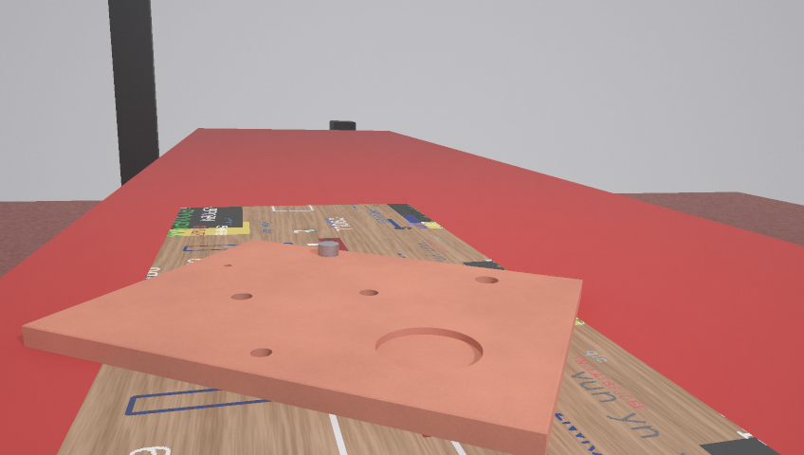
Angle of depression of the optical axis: 12 degrees
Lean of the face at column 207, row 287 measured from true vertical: 90 degrees
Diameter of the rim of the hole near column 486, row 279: 1.2cm
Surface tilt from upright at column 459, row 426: 0 degrees
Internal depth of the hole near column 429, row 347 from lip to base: 0.3cm
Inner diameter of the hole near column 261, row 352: 0.8cm
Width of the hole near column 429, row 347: 4.1cm
